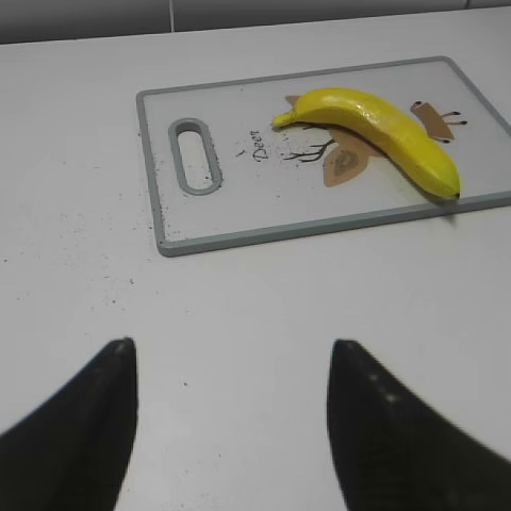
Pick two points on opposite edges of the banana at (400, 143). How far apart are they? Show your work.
Actual size ~ 16.1 cm
Edge pixels: (298, 99), (456, 168)
Size in the image = sqrt((456 - 298)**2 + (168 - 99)**2) = 172 px
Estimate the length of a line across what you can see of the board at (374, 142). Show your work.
Actual size ~ 35.9 cm
Edge pixels: (147, 175), (508, 124)
Size in the image = sqrt((508 - 147)**2 + (175 - 124)**2) = 365 px
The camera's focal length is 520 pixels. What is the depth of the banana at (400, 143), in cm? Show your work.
Distance from the camera = focal length * actual size / size in the image = 520 * 16.1 / 172 = 48.7 cm
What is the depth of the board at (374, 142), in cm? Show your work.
Distance from the camera = focal length * actual size / size in the image = 520 * 35.9 / 365 = 51.1 cm
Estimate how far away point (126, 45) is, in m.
0.631
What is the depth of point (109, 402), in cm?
9.5
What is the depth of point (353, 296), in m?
0.401
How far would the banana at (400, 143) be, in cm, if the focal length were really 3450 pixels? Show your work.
Distance from the camera = focal length * actual size / size in the image = 3450 * 16.1 / 172 = 322.9 cm
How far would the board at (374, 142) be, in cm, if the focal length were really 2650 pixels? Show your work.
Distance from the camera = focal length * actual size / size in the image = 2650 * 35.9 / 365 = 260.6 cm
